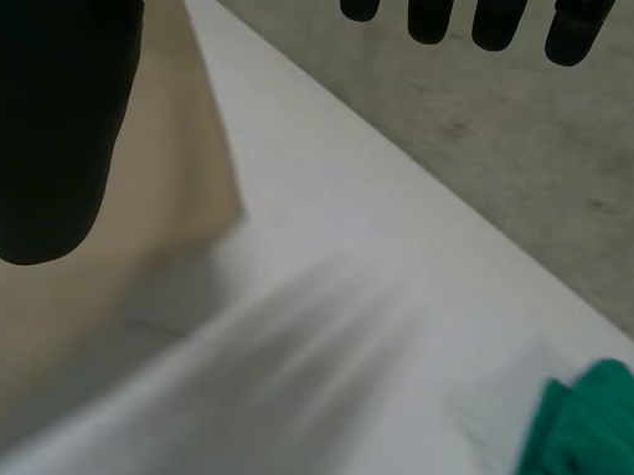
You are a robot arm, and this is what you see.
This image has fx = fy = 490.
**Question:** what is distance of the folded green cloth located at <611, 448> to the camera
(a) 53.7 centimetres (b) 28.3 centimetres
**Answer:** (b)

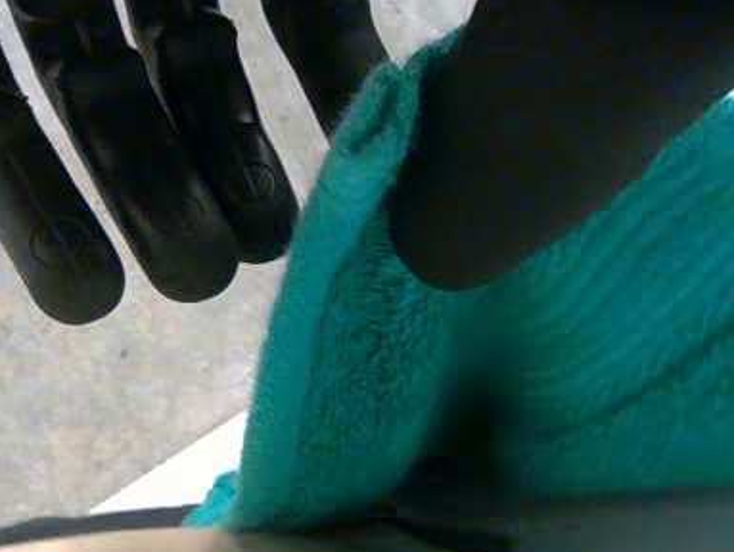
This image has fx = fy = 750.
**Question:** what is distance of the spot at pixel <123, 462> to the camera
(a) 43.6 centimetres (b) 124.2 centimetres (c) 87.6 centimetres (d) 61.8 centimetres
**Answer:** (d)

